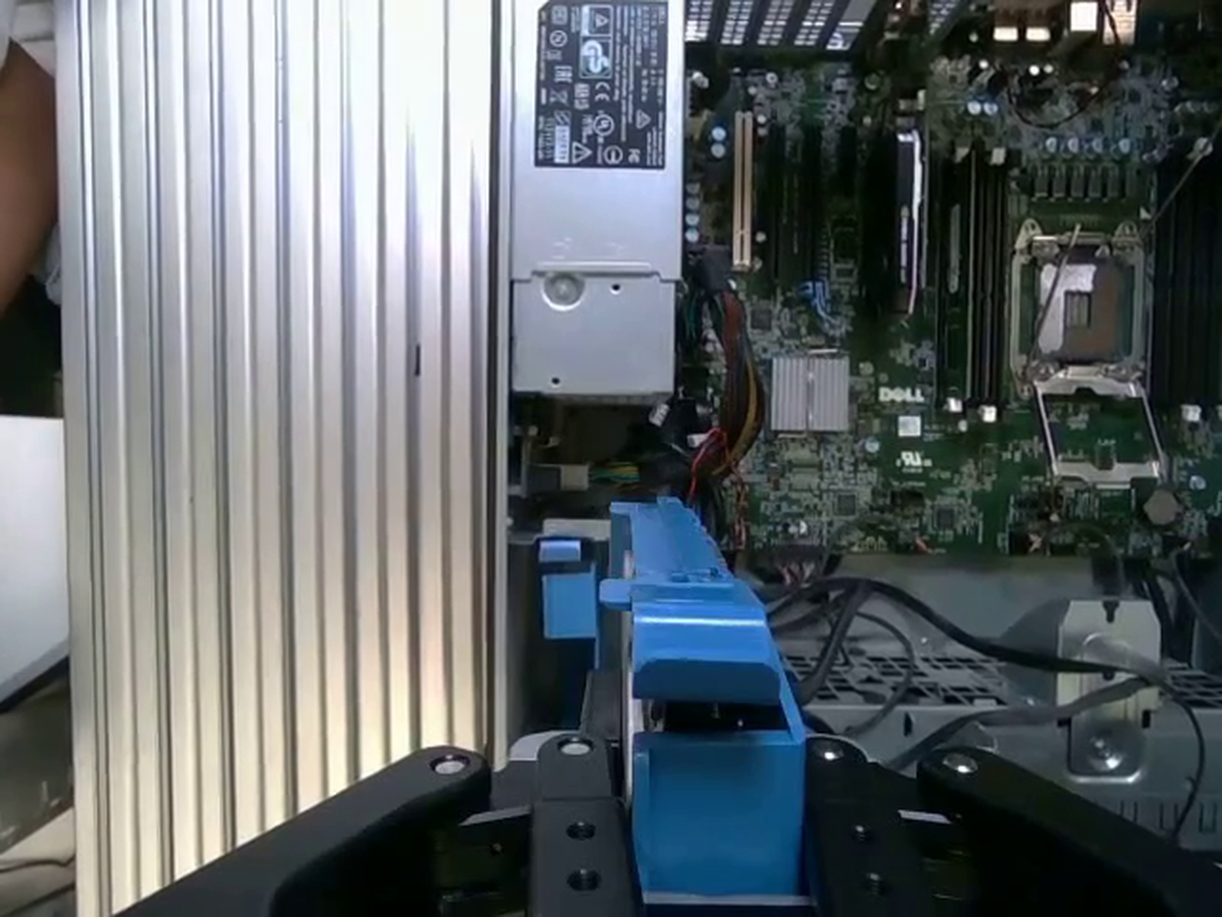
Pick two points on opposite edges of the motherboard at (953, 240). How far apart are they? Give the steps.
Real size ≈ 28.5 cm
Opposite edges: (953, 48), (953, 551)
Size in pixels = 551 - 48 = 503 px
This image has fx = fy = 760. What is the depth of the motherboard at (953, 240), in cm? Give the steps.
Distance from the camera = focal length × real size / size in pixels = 760 × 28.5 / 503 = 43.1 cm
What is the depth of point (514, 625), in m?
0.331
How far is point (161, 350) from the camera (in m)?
0.456
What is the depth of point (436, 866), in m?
0.099
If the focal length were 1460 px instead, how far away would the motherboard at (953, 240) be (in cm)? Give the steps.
Distance from the camera = focal length × real size / size in pixels = 1460 × 28.5 / 503 = 82.7 cm
